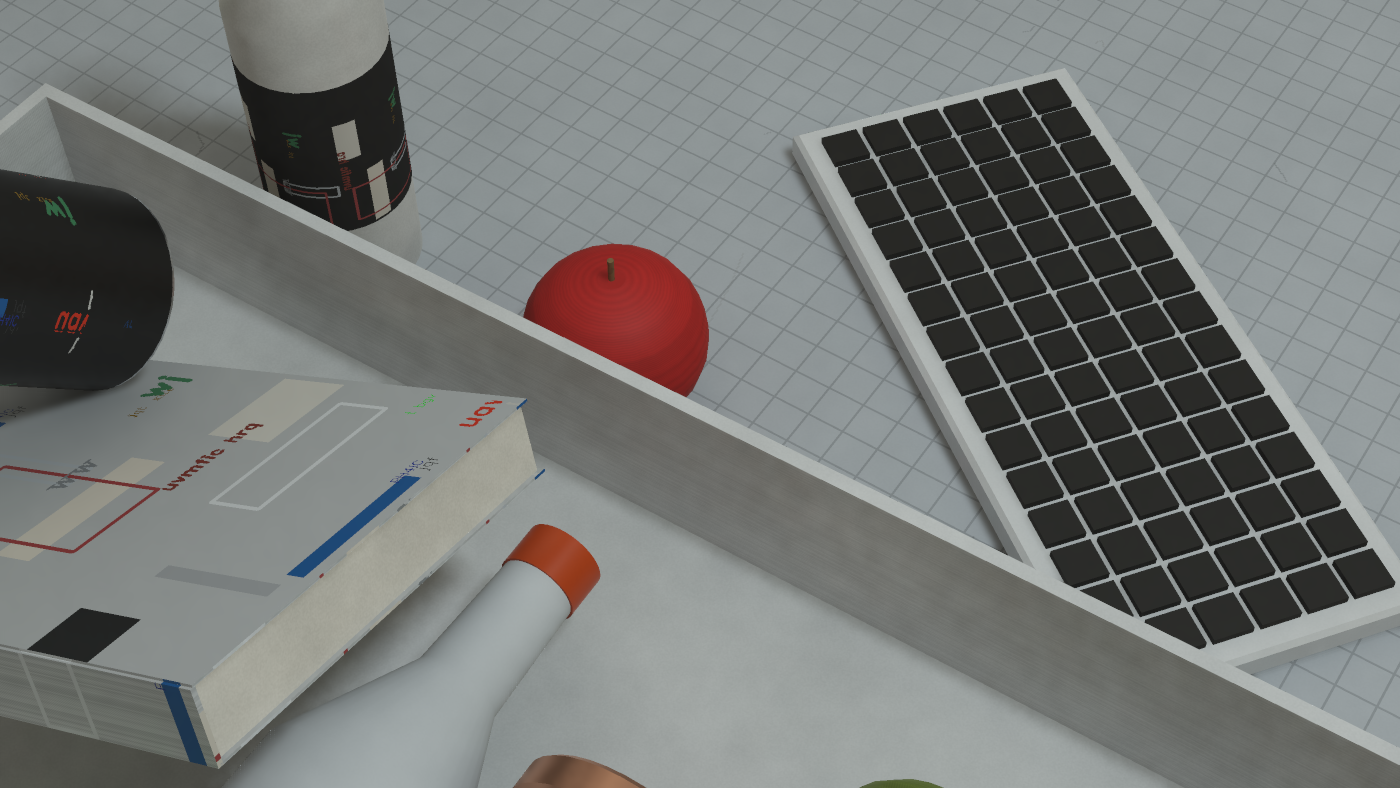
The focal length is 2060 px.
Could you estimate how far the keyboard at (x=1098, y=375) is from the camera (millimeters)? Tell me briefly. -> 802 mm, roughly.
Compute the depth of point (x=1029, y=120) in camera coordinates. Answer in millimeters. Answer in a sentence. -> Its depth is about 891 mm.
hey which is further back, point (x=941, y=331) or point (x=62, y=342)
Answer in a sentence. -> Point (x=941, y=331) is the farther one.
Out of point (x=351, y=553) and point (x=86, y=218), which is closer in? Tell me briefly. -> Point (x=351, y=553), by the look of it.
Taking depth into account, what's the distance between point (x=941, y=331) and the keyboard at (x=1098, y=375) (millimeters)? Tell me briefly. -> About 64 mm apart.
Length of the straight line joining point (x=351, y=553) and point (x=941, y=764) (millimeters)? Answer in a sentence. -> They're about 227 mm apart.
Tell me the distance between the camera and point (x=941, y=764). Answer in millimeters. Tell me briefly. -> Roughly 712 mm from the viewpoint.
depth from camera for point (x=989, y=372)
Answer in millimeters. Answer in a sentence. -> Its depth is about 803 mm.
